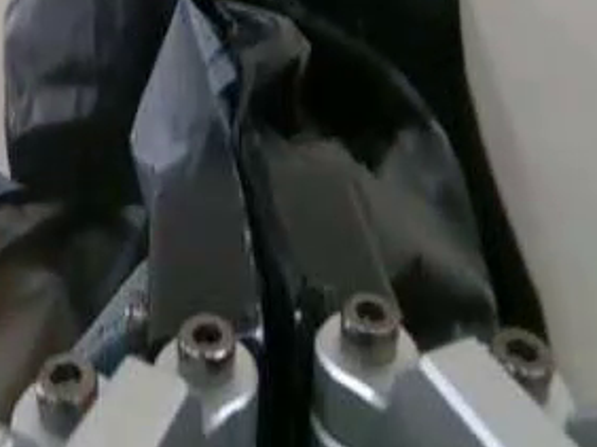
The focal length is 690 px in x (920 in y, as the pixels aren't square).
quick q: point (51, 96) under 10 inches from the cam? Nope
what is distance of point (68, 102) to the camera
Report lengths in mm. 423 millimeters
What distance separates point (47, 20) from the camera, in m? 0.41 meters
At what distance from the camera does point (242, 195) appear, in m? 0.11 meters
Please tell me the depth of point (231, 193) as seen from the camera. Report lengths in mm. 111 millimeters
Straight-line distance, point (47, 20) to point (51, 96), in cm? 4 centimeters
